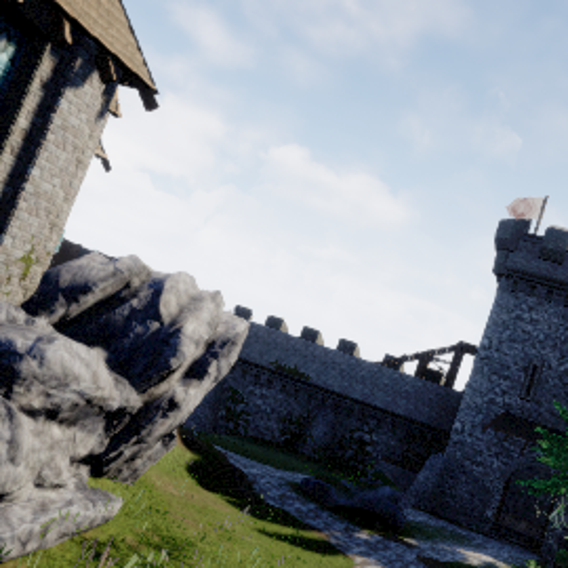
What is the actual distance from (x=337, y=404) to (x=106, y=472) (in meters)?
28.0

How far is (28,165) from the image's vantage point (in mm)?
14301

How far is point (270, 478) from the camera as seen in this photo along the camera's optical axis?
26821 mm

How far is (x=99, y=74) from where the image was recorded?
14.9 metres

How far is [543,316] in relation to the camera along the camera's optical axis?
36.0 metres

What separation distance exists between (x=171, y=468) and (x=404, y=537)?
32.2 ft

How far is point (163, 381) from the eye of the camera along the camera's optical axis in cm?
1648

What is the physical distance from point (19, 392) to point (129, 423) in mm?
4518

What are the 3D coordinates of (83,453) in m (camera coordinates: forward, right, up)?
(14.52, -4.05, -3.54)

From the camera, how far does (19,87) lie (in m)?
13.9

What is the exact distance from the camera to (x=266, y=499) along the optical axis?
24.2 metres

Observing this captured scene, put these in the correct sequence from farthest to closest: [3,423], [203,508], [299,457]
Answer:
[299,457] > [203,508] > [3,423]

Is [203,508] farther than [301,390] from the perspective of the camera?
No

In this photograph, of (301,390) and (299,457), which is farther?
(301,390)

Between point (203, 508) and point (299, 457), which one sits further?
point (299, 457)

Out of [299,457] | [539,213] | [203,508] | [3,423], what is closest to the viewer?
[3,423]

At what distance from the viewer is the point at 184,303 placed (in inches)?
683

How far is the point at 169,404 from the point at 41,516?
16.7ft

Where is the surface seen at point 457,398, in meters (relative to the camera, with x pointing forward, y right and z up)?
(39.80, 10.73, -7.04)

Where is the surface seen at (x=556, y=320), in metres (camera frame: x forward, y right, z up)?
(35.68, 15.24, -2.08)

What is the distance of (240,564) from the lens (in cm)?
1629

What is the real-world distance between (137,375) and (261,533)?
7311 millimetres

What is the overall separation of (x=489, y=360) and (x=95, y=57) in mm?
28166
